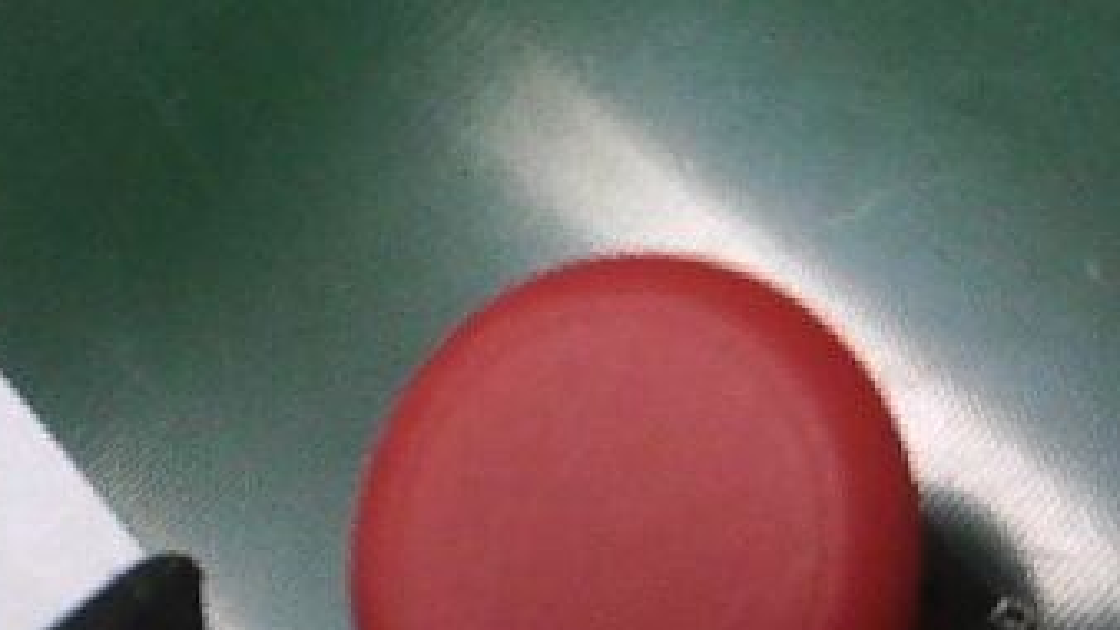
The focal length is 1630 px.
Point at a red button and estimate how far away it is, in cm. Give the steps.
Location: (634, 548)
Edge pixels: (356, 560), (919, 560)
Size in pixels = 919 − 356 = 563 px
Actual size ≈ 3.3 cm
Depth = focal length × actual size ÷ size in pixels = 1630 × 3.3 ÷ 563 = 9.6 cm
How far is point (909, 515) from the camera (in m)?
0.09
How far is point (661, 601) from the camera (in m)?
0.09
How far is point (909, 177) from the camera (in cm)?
18.4
